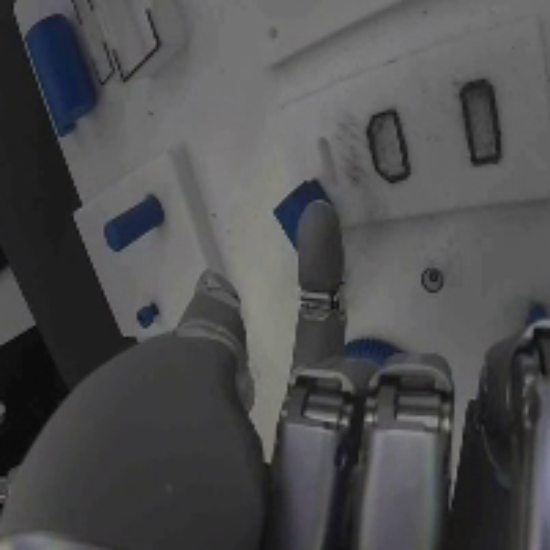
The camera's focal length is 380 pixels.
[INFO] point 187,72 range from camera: 0.190 m
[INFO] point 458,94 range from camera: 0.120 m
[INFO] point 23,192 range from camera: 0.378 m
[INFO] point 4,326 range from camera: 0.974 m
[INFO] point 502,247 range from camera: 0.135 m
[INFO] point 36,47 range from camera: 0.202 m
